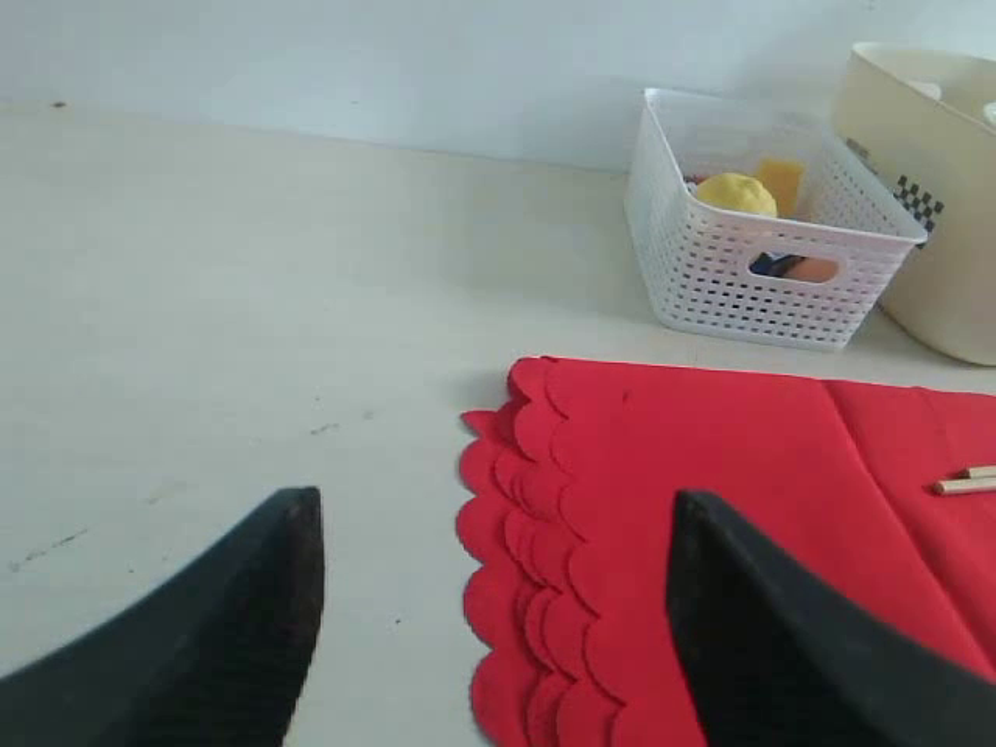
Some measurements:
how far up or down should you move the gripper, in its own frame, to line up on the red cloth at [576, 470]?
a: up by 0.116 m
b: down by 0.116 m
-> b
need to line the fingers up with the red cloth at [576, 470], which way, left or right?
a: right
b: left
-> a
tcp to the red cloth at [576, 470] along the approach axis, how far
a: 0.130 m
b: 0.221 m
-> b
